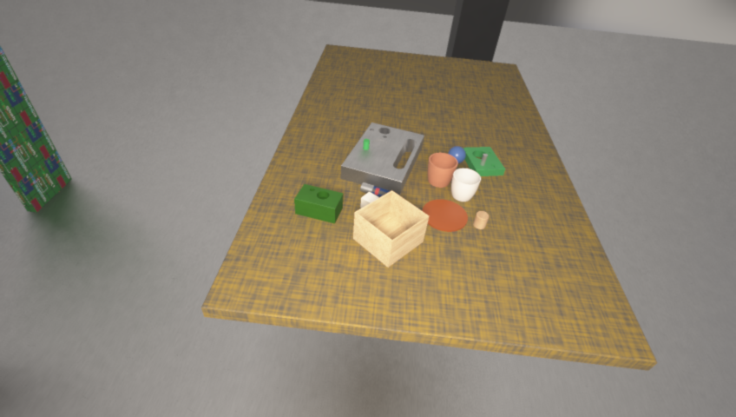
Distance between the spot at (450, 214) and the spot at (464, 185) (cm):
6.7
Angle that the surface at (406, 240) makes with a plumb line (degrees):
0
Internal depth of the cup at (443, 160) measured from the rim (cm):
4.8
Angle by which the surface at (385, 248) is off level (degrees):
90
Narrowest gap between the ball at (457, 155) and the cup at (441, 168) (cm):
4.2
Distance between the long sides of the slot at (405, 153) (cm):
2.7
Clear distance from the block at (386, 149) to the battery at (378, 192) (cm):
0.9
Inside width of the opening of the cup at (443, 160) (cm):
5.9
